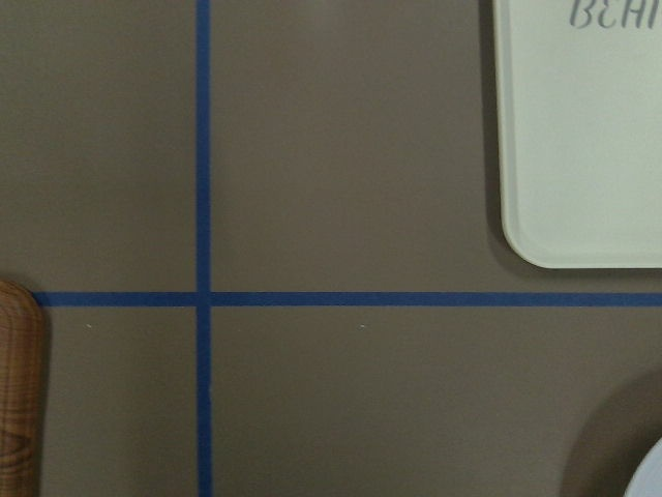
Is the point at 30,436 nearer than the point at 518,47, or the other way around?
the point at 30,436

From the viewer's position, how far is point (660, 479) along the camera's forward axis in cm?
31.1

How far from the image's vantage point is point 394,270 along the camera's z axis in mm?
347

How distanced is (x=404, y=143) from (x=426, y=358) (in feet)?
0.514

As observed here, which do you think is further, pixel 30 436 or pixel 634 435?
pixel 634 435

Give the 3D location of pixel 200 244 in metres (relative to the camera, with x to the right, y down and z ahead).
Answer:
(-0.093, -0.005, 0.341)

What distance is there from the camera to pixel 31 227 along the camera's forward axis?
336mm

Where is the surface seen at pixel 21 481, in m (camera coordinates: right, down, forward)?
(-0.208, 0.155, 0.321)

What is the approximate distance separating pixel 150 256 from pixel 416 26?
0.257 metres

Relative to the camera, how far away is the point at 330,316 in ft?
1.125

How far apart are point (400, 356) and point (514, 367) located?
83 mm

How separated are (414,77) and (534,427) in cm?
26.9

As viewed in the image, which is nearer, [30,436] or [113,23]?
[30,436]

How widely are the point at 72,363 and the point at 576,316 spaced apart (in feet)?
1.181

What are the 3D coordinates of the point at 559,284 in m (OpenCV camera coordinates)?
(0.167, 0.024, 0.353)

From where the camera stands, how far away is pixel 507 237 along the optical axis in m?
0.342

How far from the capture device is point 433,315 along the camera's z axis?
347 millimetres

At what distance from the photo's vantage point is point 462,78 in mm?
358

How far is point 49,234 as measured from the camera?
336 mm

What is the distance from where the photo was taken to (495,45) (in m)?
0.360

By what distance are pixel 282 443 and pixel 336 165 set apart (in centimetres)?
20.1
